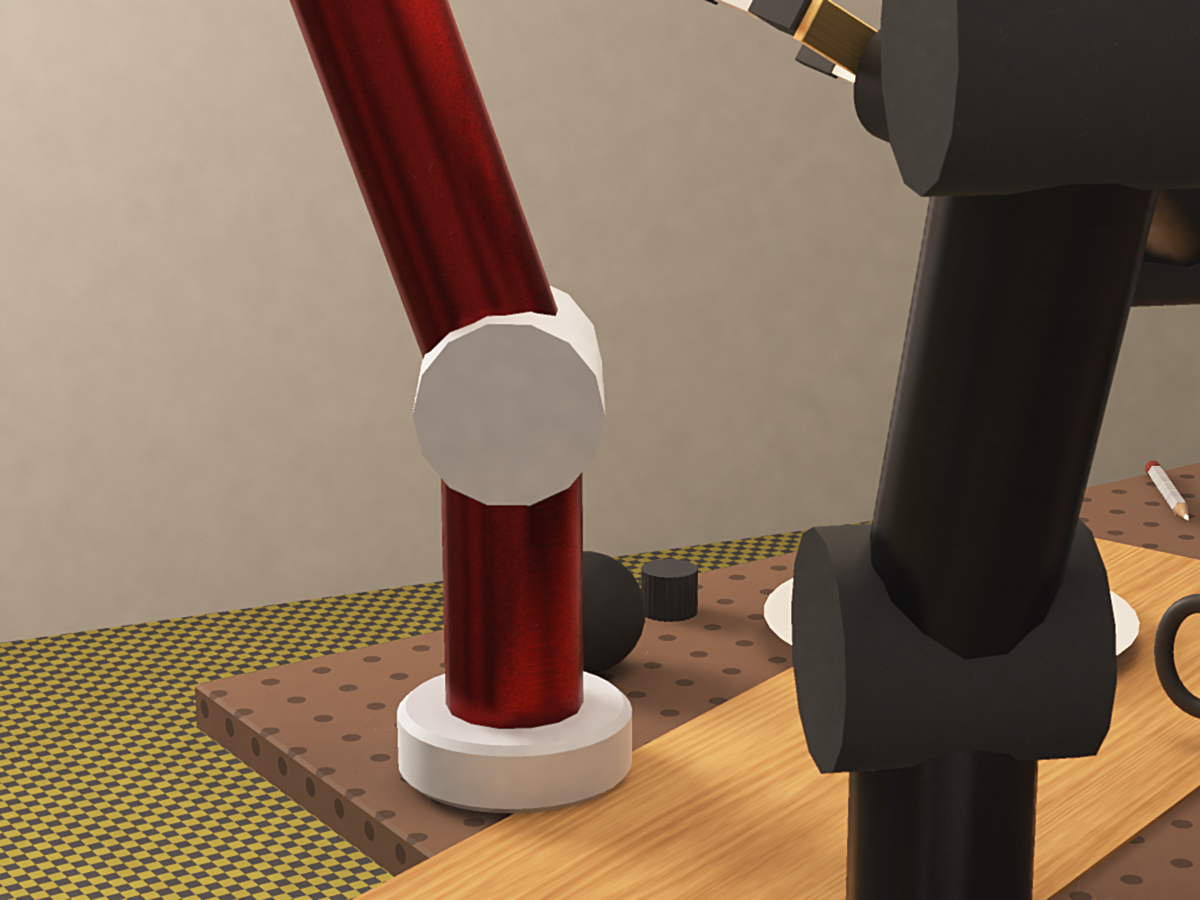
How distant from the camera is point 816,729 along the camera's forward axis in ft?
3.277

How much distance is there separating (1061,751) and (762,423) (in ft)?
11.037

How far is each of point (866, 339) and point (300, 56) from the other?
3.509 ft

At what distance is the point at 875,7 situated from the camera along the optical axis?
422.4 centimetres

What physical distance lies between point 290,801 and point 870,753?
8.184ft

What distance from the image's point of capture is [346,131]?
1230 millimetres

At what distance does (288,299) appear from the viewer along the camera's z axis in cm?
397.0

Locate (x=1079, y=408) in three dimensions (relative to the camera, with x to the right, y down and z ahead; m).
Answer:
(0.157, -0.014, 0.884)

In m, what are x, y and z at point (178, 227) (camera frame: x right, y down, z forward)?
(-0.606, -0.320, 3.876)

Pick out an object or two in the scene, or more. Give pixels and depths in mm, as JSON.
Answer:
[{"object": "cap", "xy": [670, 590], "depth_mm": 1544}]

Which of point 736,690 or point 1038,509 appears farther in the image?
point 736,690

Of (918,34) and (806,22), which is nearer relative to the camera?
(918,34)

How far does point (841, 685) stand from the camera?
955 millimetres

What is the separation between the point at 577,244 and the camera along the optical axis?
413.0cm

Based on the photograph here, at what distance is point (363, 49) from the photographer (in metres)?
1.205

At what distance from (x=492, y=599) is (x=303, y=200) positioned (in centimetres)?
272.0

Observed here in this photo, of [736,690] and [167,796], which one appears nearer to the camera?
[736,690]

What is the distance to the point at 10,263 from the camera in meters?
3.794
